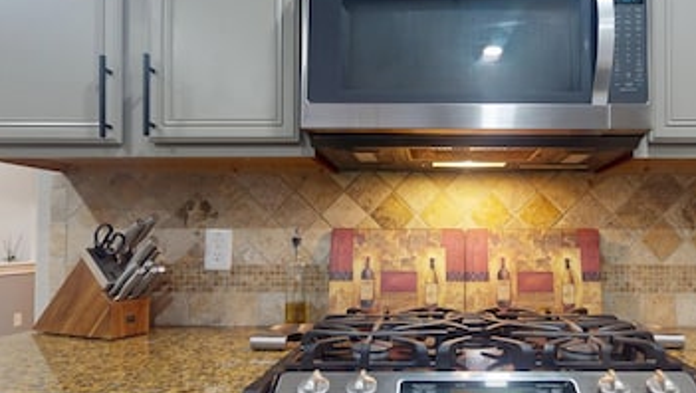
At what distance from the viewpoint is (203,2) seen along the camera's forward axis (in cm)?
160

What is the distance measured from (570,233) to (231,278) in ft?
3.48

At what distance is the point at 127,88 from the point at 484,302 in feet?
3.70

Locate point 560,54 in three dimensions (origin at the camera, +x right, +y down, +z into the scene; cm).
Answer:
(51, -34, 138)

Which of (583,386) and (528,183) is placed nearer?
(583,386)

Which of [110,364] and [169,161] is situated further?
[169,161]

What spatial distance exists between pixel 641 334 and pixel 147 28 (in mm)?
1429

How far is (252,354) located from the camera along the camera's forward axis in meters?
1.45

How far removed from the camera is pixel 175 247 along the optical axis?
76.7 inches

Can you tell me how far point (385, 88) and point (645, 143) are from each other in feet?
2.20

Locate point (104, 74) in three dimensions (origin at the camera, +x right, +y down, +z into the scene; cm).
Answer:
(-58, -30, 160)

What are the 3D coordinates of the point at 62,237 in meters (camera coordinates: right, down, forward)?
(-0.86, 0.13, 2.00)

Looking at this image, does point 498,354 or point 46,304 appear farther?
point 46,304

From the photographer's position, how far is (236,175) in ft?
6.35

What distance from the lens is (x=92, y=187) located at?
6.54ft

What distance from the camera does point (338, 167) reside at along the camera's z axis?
71.9 inches

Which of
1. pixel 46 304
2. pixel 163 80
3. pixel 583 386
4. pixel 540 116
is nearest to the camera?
pixel 583 386

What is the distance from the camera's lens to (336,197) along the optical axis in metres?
1.88

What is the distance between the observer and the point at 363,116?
4.66 ft

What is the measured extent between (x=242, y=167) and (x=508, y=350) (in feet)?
3.35

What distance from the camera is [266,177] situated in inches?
75.6

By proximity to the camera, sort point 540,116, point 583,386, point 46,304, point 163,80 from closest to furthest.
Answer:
1. point 583,386
2. point 540,116
3. point 163,80
4. point 46,304

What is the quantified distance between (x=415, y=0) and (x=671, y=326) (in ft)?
3.99
